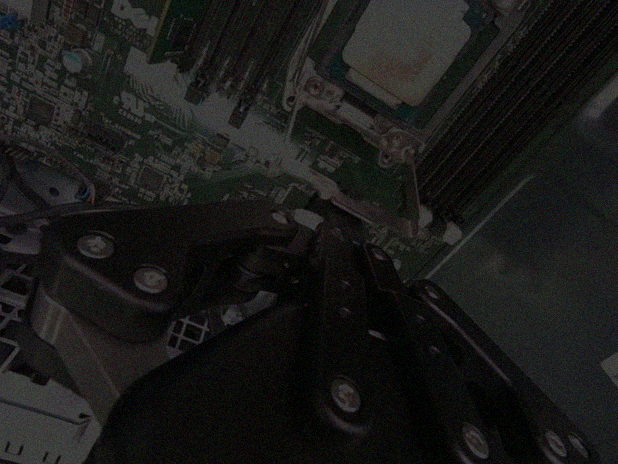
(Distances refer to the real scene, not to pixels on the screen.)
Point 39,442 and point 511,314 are 24 cm apart.
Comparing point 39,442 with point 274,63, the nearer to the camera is point 274,63.
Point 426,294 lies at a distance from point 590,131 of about 13 cm.
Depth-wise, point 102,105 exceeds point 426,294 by 7 cm.
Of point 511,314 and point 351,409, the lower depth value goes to point 351,409.
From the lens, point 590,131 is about 17 cm away.
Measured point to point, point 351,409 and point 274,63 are 15 cm apart.
